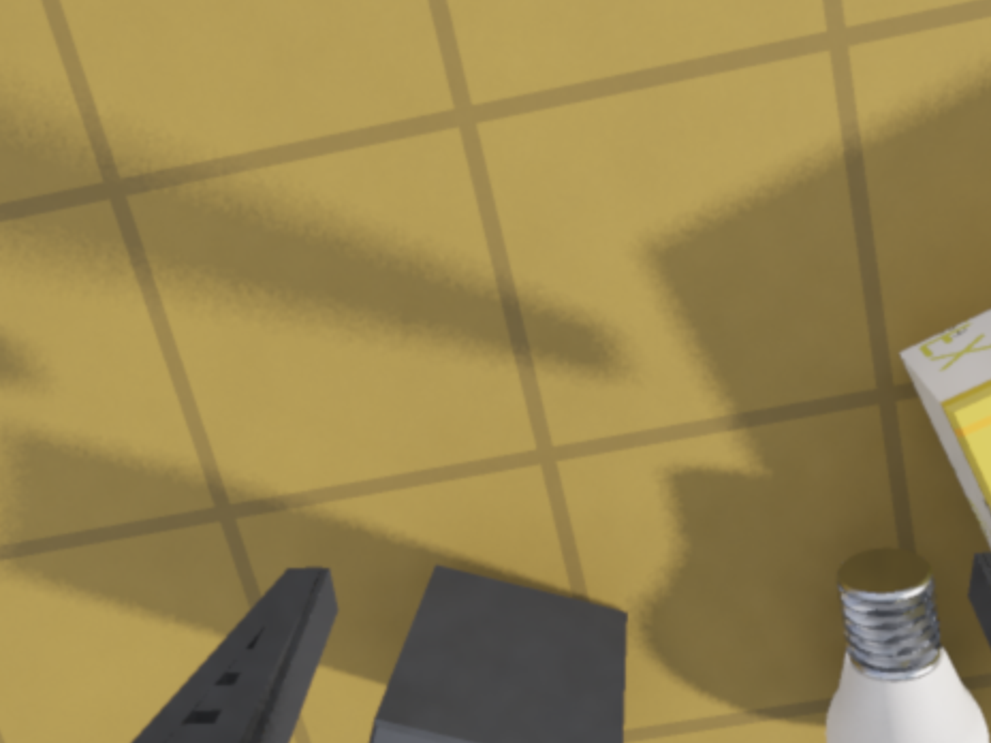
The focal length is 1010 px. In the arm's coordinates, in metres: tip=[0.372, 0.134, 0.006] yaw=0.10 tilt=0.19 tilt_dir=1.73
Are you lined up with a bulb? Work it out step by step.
Bulb: pixel (902, 697)
Spot straight below the gripper: (649, 477)
Offset right in the image ≈ 0.036 m
Offset up in the image ≈ -0.026 m
Image right, in the arm's axes = (cos(yaw), sin(yaw)) = (cos(0.10), sin(0.10)) = (0.995, 0.100)
Image up, in the arm's axes = (-sin(yaw), cos(yaw)) = (-0.100, 0.995)
Move = offset right × image right + offset up × image up = 0.036 × (0.995, 0.100) + (-0.026) × (-0.100, 0.995) = (0.038, -0.022) m
Goal = tip + move = (0.372, 0.134) + (0.038, -0.022) = (0.410, 0.112) m
Length of the move = √(0.038² + (-0.022)²) = 0.044 m
Lined up (within 0.02 m)? 0.044 ≥ 0.02, so no
